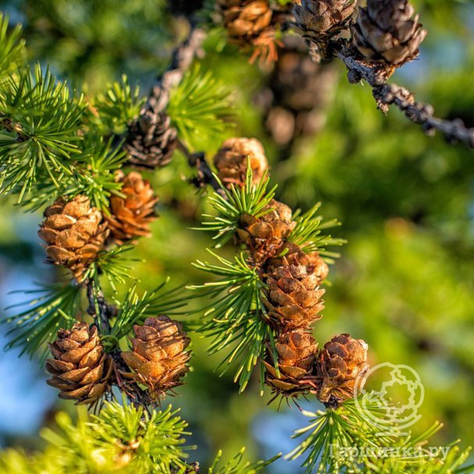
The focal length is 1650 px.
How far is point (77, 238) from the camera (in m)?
0.539
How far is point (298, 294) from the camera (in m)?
0.519
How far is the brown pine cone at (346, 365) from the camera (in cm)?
51.5
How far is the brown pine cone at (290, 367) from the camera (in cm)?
51.5
